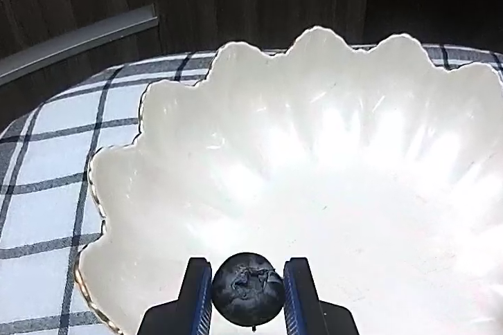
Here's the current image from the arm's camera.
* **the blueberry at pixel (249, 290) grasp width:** 2.1 centimeters
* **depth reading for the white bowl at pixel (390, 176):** 27.9 centimeters
